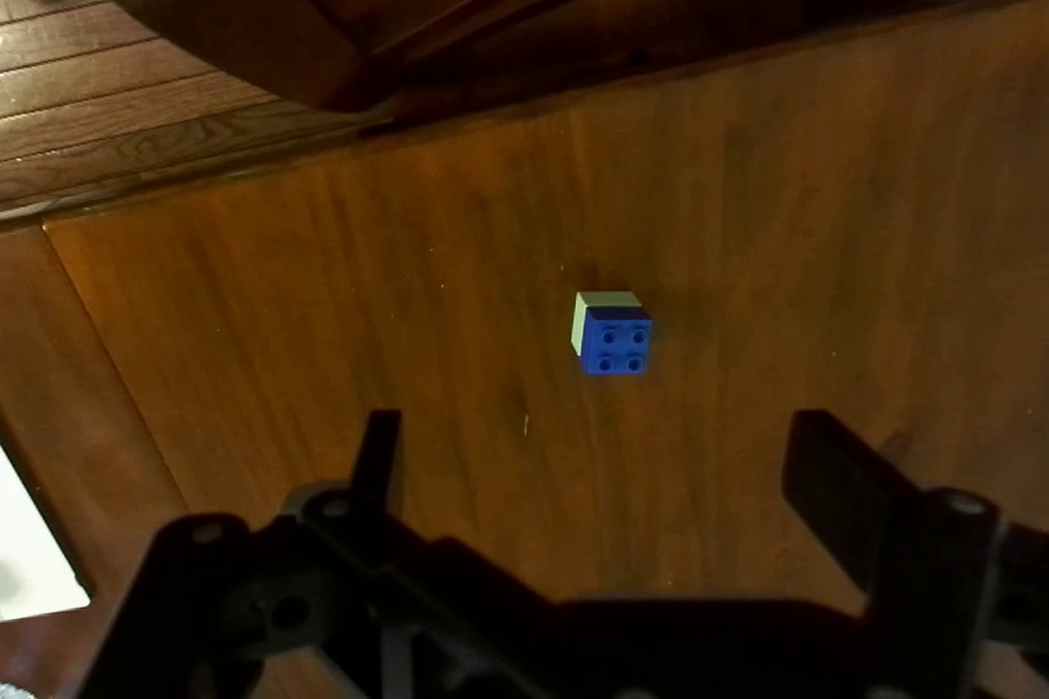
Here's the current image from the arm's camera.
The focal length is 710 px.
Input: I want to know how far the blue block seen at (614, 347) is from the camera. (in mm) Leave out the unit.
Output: 382
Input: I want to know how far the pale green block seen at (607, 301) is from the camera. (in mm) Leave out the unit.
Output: 398
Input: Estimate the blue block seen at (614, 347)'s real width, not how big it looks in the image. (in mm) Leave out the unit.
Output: 46
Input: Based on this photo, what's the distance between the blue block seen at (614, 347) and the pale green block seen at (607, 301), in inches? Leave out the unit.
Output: 1.2
